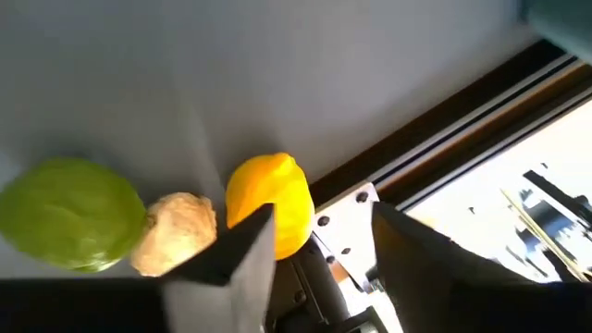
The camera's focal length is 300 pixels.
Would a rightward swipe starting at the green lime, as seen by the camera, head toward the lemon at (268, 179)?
yes
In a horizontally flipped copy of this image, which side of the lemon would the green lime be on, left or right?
right
